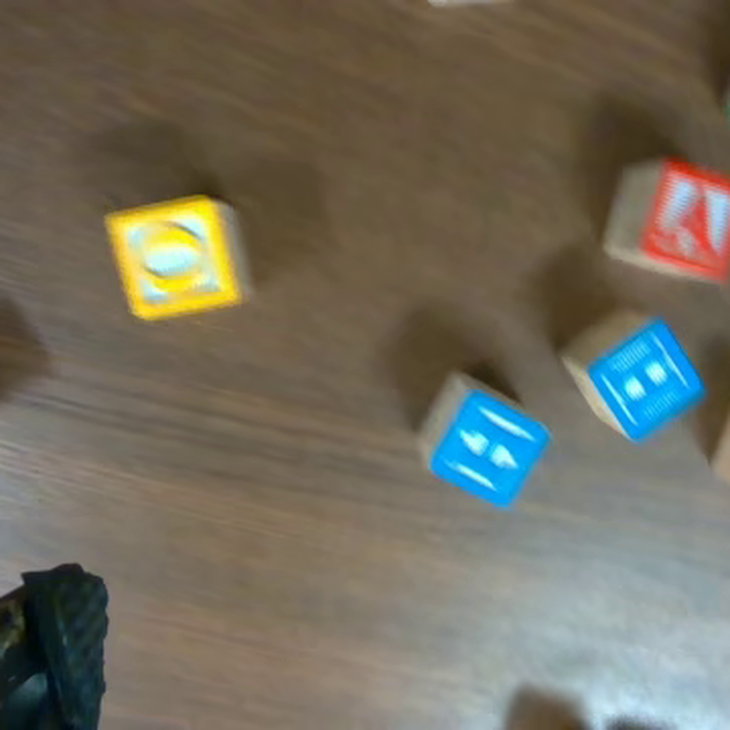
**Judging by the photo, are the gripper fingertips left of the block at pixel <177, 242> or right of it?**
Right.

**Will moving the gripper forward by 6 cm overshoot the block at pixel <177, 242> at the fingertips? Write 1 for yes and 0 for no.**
0

